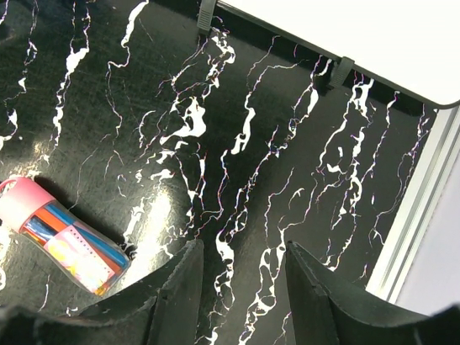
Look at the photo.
A person stands in front of the camera, facing it. Which of their hands, left or right, is farther from the pink cap near <19, 202>?
=> Left
If the frame stays fixed, which way must the picture move to put the pink cap near <19, 202> in the centre, left or right?
=> Right
